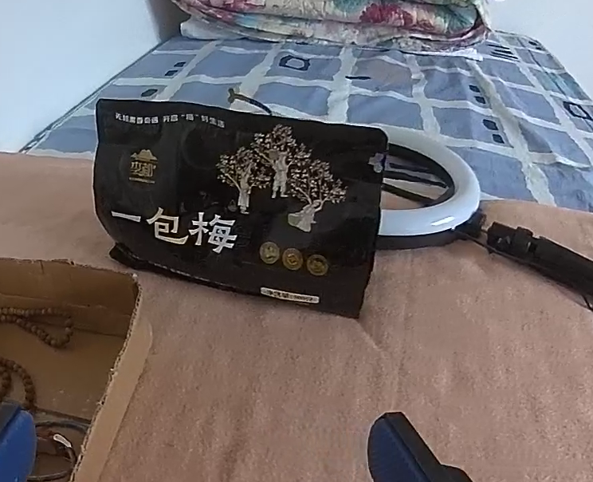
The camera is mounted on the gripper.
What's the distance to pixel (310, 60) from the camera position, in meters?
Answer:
0.939 m
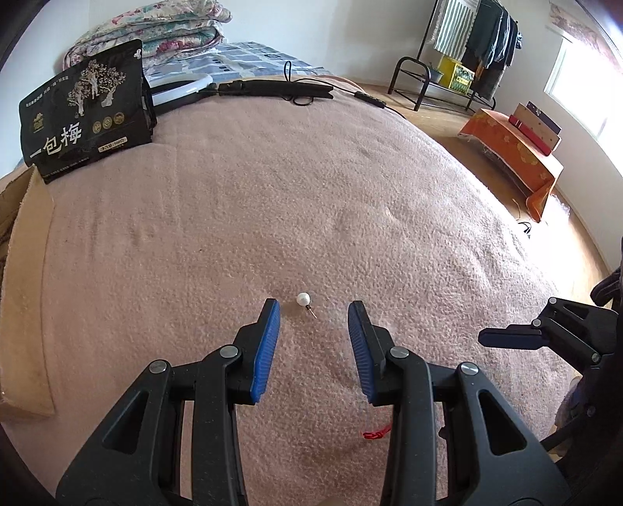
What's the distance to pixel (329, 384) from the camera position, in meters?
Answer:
0.127 m
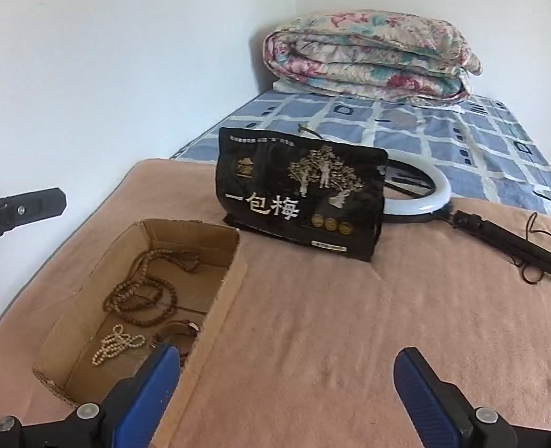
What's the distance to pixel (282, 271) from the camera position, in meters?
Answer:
0.409 m
